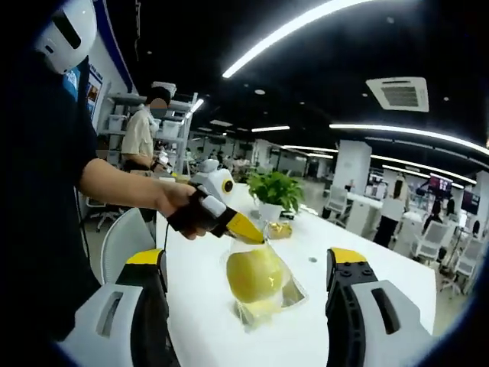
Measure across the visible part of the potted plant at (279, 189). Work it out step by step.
Physical span ≈ 25.6 cm
Opposite edges: (259, 200), (296, 181)
Apparent span = √((296 - 259)² + (200 - 181)²) = 42 px
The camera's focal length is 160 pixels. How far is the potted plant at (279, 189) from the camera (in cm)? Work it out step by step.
Depth = focal length × physical span / apparent span = 160 × 25.6 / 42 = 97.5 cm
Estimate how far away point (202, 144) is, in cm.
559.1
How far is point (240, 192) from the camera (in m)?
1.689
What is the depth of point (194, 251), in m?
0.556
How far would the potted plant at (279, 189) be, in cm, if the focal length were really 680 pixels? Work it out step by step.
Depth = focal length × physical span / apparent span = 680 × 25.6 / 42 = 414.5 cm
